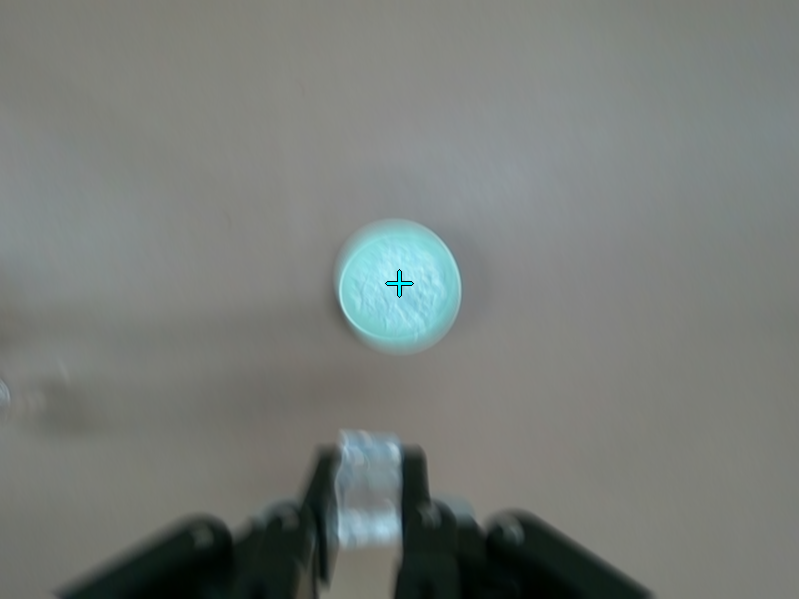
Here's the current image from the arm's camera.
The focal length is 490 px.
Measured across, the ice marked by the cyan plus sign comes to 95 mm.
